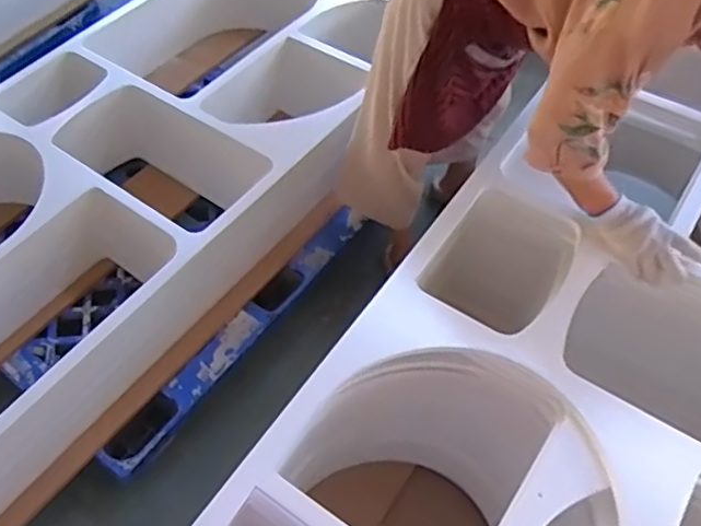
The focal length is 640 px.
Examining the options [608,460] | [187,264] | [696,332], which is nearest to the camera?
[608,460]

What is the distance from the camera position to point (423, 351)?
3.387ft

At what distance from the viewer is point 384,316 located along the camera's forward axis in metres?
1.041

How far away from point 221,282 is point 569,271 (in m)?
0.726

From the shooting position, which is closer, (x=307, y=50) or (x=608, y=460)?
(x=608, y=460)

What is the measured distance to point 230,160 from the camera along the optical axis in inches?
72.69

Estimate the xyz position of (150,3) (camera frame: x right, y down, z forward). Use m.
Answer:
(-0.563, -0.720, 1.736)

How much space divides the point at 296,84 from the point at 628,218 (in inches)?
47.49

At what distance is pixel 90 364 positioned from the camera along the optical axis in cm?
114.0

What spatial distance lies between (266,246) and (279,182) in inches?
7.18

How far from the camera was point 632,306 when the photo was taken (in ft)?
3.947

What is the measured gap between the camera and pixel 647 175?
4.988ft

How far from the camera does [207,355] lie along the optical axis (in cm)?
139.6

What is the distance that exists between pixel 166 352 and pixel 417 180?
0.693 m

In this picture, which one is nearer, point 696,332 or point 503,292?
point 696,332

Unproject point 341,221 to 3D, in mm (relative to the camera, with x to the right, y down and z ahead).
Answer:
(-37, -104, 1665)

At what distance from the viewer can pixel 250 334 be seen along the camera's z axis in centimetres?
147.1

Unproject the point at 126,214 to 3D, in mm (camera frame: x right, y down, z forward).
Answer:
(-540, -117, 1461)

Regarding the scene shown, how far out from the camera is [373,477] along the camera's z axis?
4.232 feet

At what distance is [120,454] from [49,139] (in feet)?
2.494

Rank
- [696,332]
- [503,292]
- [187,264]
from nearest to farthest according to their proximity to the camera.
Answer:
[696,332], [187,264], [503,292]

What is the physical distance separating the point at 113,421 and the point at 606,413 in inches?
35.69
